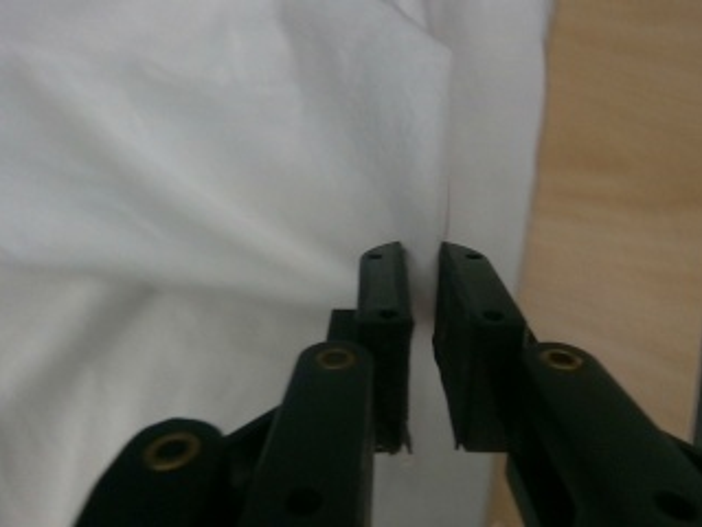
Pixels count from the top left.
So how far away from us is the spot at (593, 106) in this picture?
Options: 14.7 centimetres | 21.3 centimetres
21.3 centimetres
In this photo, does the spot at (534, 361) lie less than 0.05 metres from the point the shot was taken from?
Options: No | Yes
No
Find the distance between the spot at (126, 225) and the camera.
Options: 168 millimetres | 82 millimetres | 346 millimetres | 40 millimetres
168 millimetres
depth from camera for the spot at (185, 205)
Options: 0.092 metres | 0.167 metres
0.167 metres
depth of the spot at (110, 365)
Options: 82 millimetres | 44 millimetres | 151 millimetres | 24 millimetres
151 millimetres
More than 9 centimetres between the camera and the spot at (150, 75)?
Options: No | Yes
Yes
